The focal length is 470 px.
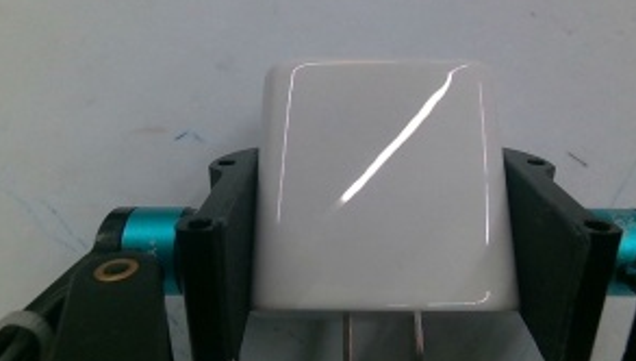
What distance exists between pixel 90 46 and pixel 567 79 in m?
0.128

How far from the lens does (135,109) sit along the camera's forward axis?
0.123m

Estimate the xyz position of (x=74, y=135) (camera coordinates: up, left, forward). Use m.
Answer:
(0.011, 0.061, 0.121)

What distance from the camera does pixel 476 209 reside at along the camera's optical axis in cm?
8.0

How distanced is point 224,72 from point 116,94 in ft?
0.094

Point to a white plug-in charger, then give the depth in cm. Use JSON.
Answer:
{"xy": [385, 185], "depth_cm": 8.1}

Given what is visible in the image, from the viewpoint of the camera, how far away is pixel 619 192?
109 millimetres

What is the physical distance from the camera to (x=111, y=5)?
135 mm

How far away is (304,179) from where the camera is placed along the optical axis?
83 millimetres

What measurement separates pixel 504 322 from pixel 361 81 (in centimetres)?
6.0

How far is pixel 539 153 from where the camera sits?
4.46 inches

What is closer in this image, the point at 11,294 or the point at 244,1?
the point at 11,294

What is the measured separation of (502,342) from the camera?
0.325 feet

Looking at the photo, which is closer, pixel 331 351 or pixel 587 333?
pixel 587 333

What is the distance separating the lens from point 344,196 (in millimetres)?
81

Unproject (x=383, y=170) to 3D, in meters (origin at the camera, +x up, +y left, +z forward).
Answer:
(0.002, -0.011, 0.082)

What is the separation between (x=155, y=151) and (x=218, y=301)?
0.200 ft

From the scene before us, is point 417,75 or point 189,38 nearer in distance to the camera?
point 417,75
